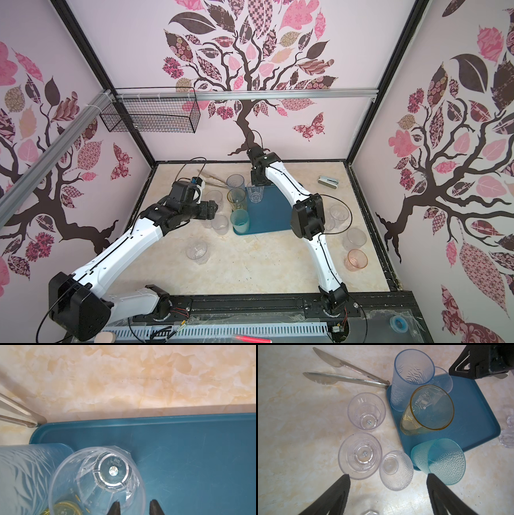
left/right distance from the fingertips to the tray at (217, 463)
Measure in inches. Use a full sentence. Laterally, the tray at (217, 463) lies away from the gripper tips by 4.9 inches to the right.
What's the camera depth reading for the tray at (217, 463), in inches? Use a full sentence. The distance from the camera to the tray at (217, 463) is 8.1 inches.
